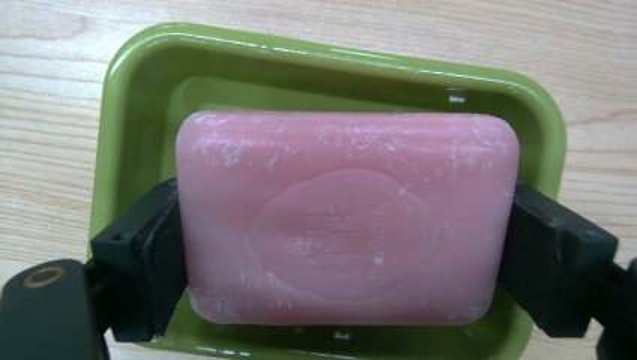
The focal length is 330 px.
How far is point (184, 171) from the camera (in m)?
0.068
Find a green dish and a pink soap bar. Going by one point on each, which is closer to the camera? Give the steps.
Green dish: at (188, 68), depth ≈ 10.0 cm
Pink soap bar: at (346, 206), depth ≈ 6.8 cm
Comparison: 6.8 < 10.0
Closer: pink soap bar
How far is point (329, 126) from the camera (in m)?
0.066
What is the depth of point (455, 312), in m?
0.076
